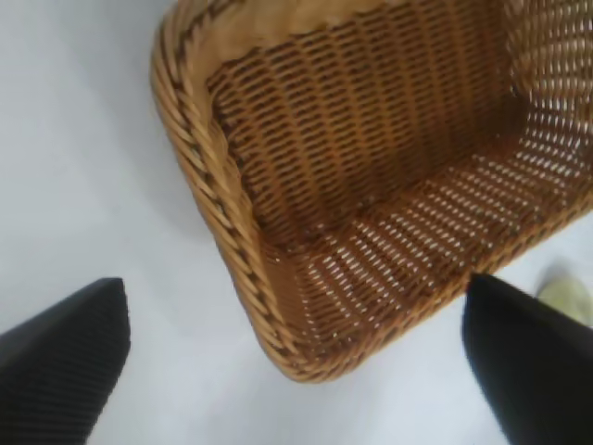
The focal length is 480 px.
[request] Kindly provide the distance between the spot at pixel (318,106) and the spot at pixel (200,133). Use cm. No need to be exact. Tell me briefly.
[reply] The distance is about 12 centimetres.
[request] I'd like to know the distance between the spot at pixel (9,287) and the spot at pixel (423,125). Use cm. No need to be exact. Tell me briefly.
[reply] Straight line: 27 centimetres.
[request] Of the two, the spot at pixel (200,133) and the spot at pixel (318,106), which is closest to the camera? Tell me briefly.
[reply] Going with the spot at pixel (200,133).
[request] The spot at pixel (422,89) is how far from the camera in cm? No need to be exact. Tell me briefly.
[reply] 32 centimetres from the camera.
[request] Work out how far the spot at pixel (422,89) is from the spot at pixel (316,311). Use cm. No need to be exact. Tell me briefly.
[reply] roughly 16 centimetres
